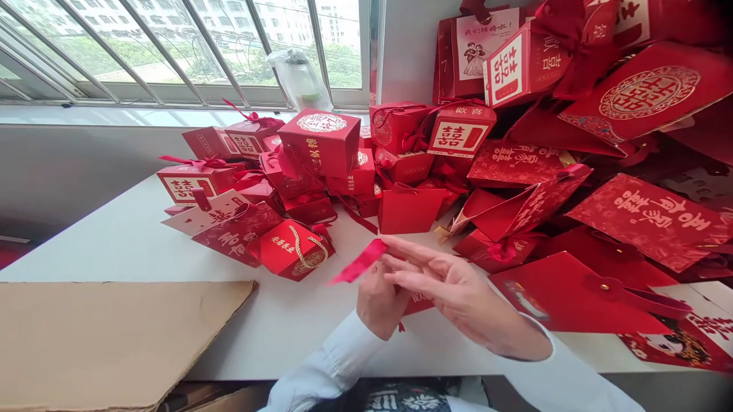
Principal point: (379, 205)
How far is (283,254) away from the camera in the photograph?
0.285 meters

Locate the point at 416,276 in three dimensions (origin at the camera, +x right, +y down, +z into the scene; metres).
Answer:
(0.033, 0.083, 0.160)

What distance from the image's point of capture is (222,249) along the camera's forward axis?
284mm

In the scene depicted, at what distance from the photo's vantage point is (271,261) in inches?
10.98

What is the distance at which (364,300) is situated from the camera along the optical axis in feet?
0.680

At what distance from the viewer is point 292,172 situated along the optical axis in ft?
0.848

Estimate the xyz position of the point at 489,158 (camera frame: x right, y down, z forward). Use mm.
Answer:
(217, -123, 354)

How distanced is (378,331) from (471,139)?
1.293 ft

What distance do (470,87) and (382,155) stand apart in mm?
207

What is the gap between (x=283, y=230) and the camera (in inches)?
12.44

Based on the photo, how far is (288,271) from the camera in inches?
11.10

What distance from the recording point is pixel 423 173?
1.364 ft

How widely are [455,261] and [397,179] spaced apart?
275mm

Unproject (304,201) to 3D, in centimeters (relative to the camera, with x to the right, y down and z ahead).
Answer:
(-14.0, -1.1, 34.5)

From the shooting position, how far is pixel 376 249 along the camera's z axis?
201 millimetres

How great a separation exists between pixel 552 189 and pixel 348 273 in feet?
1.005

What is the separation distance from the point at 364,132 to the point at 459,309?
43.9cm

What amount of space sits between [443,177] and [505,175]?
121 mm
